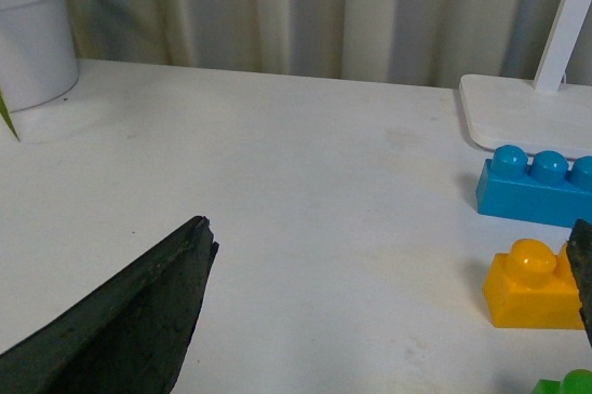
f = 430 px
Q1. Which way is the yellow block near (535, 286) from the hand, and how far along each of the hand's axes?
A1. 0.106 m right, 0.135 m down, 0.107 m forward

